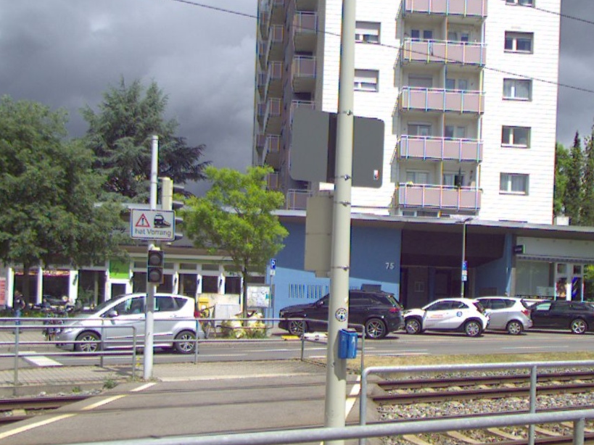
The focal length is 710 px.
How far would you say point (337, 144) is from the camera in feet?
17.0

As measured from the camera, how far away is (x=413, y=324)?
97.2 feet

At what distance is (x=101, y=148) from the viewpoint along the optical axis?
60038 mm

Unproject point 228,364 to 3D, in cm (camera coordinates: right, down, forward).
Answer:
(-133, 266, 1370)

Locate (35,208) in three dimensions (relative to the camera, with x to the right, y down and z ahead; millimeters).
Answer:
(-10328, -524, 28218)

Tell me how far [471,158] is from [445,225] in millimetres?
5855

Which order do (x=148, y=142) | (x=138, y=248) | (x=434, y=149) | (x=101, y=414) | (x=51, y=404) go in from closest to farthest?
(x=101, y=414)
(x=51, y=404)
(x=138, y=248)
(x=434, y=149)
(x=148, y=142)

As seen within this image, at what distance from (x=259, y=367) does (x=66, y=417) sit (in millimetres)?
5736

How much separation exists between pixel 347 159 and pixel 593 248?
132 feet

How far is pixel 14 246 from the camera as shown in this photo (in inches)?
1079

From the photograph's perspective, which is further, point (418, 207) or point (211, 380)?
point (418, 207)

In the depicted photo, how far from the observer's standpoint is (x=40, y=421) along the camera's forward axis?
25.1 feet

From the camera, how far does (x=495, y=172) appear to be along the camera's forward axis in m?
44.1

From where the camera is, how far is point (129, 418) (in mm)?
7807

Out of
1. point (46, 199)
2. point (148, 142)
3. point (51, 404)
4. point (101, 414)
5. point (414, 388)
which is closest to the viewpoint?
point (101, 414)

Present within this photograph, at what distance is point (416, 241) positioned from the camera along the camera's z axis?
131 ft

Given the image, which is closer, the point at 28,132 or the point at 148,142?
the point at 28,132

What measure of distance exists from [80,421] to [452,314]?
23.1 m

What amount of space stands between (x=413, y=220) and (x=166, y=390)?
97.9 ft

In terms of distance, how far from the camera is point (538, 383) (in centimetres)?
1259

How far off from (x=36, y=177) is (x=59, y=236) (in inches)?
101

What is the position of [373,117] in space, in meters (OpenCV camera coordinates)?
(0.56, -0.74, 5.38)
